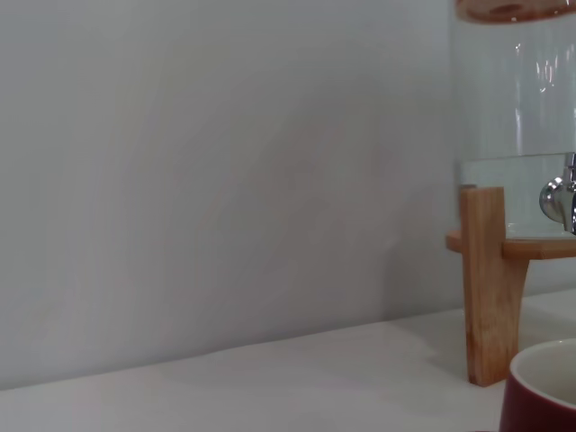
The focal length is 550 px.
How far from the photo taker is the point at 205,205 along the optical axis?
49.4 cm

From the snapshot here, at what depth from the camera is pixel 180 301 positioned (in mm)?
492

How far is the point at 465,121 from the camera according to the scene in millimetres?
451

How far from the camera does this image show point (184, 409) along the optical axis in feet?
1.244

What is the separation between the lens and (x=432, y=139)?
1.907 ft

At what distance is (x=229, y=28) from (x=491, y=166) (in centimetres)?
25.2

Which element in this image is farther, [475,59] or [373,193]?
[373,193]

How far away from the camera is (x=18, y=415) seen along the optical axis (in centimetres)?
38.4

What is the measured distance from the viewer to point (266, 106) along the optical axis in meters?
0.508

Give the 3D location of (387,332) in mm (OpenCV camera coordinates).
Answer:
(101, 109, 527)

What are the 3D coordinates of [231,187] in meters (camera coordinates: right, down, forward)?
(-0.046, -0.028, 0.502)

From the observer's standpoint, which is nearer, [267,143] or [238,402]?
[238,402]

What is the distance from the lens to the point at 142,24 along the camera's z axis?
1.508 ft

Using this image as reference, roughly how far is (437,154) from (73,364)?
40.9 centimetres

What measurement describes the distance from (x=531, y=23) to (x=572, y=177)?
0.137 m

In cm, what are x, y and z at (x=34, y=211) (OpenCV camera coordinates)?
(-19.8, -0.6, 44.2)

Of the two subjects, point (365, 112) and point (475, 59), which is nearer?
point (475, 59)

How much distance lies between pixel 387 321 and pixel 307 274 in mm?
99

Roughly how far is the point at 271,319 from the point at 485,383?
208mm

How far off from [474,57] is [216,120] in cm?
22.2

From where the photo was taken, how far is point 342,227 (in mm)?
549
